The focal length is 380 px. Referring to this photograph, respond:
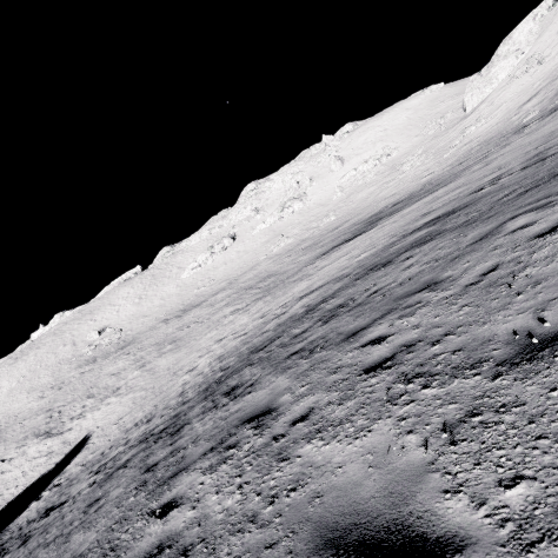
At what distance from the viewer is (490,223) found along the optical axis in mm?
9518

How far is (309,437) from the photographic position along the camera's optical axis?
463 centimetres

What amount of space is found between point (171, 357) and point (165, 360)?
73cm

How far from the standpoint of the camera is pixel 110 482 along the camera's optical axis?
10.3m

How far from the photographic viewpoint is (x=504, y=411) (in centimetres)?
307

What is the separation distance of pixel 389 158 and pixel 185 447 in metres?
60.2

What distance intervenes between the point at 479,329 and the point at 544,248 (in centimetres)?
244

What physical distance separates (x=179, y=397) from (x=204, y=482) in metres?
14.0

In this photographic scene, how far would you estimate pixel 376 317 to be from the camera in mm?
7777

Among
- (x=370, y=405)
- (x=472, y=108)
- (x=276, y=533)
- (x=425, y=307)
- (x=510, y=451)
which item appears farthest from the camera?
(x=472, y=108)

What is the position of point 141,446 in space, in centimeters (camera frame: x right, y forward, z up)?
(-452, 1234, -558)

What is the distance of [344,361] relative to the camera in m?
6.36

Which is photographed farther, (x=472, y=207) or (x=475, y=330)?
(x=472, y=207)

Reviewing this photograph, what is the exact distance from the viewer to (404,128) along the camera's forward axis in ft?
212

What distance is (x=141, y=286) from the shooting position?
7594 cm

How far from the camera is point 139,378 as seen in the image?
35216 millimetres

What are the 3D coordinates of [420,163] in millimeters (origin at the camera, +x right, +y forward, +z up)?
(18907, 50314, 15268)

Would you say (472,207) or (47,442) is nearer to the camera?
(472,207)

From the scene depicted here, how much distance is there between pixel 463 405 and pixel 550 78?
4915 centimetres

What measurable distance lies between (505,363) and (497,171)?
58.8 ft

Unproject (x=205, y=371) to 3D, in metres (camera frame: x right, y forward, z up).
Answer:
(-3.89, 19.97, -4.97)

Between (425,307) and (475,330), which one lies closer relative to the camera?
(475,330)

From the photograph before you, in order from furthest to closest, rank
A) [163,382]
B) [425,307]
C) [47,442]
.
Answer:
[47,442] > [163,382] > [425,307]
